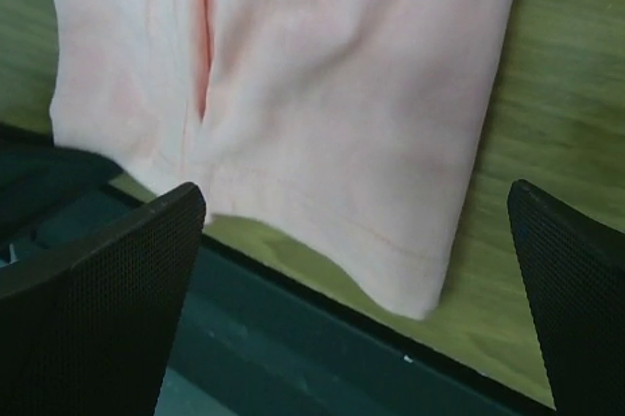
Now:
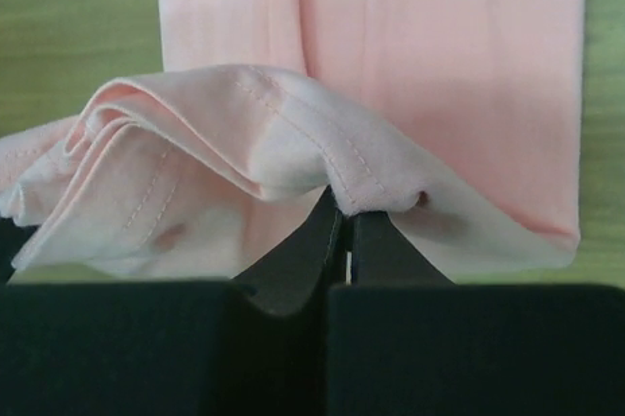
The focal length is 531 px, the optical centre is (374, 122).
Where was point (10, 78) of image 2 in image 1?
out of view
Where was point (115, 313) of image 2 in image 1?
on the gripper
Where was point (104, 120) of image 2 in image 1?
out of view
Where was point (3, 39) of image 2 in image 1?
out of view
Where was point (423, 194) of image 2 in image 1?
moved
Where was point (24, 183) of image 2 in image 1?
out of view
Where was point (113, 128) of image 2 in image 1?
out of view
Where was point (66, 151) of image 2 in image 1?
out of view
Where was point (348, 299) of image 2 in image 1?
on the gripper
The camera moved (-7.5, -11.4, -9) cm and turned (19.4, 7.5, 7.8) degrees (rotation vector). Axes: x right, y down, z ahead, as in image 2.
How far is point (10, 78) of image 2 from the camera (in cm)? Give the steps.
In image 1: out of view, so can't triangulate
Depth by eye ≈ 37.9 cm
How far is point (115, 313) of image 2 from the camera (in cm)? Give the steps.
In image 1: it moves with the camera, so can't triangulate
Depth by eye ≈ 3.3 cm
